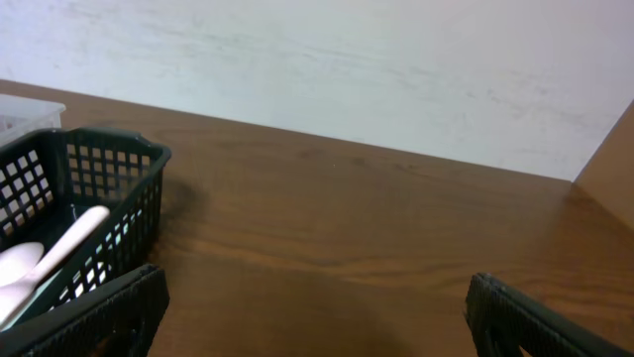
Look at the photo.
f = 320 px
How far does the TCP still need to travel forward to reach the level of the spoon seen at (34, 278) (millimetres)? 121
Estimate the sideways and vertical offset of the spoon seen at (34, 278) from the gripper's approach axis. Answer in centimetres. left: 22.1, down: 10.5
